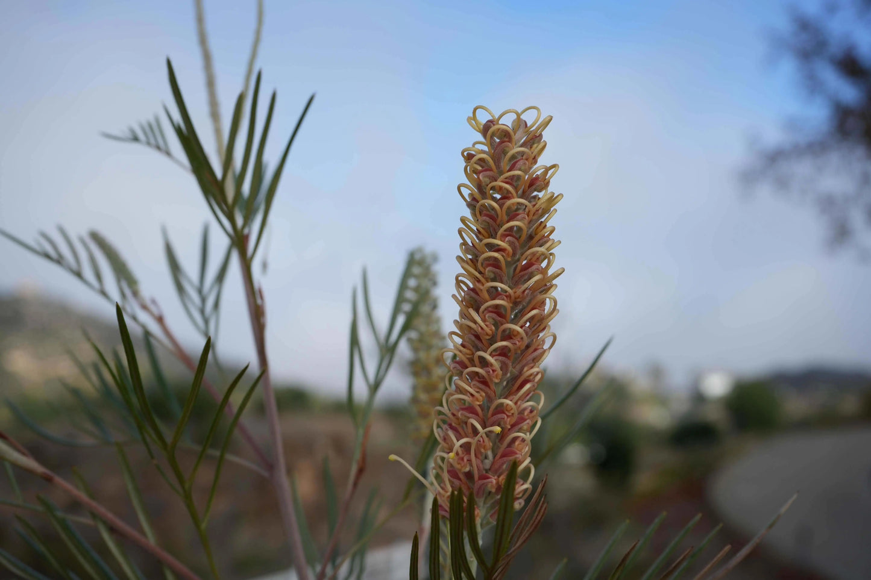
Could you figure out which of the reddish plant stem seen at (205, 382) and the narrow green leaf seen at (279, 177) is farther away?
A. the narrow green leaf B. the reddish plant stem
B. the reddish plant stem
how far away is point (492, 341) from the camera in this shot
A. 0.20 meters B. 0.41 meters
A. 0.20 meters
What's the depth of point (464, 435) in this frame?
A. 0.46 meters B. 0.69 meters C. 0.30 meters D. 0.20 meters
D. 0.20 meters
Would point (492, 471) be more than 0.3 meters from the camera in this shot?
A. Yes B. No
B. No
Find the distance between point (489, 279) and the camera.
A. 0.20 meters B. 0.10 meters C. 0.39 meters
A. 0.20 meters
